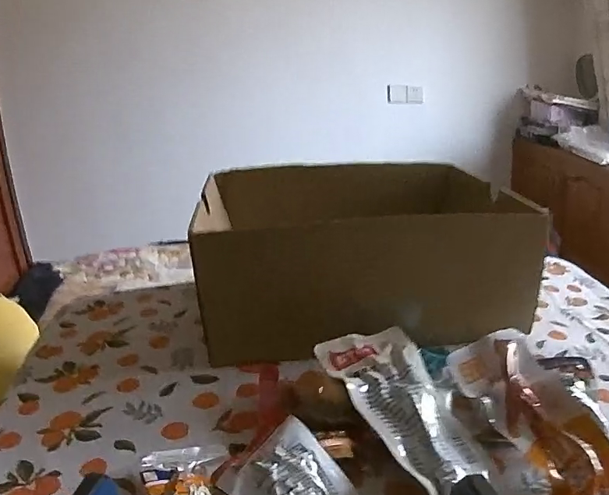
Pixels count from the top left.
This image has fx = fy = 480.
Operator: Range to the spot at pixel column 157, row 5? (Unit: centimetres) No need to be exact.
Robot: 185 centimetres, roughly.
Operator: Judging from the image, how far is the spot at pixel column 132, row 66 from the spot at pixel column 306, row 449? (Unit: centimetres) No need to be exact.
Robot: Roughly 205 centimetres in a straight line.
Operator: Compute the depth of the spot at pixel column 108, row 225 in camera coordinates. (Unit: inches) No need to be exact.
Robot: Approximately 84 inches.
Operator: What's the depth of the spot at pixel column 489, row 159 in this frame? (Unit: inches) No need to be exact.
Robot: Looks like 90 inches.
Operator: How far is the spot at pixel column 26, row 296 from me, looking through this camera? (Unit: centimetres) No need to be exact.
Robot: The spot at pixel column 26, row 296 sits about 101 centimetres away.
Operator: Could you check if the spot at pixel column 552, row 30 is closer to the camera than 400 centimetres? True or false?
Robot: True.
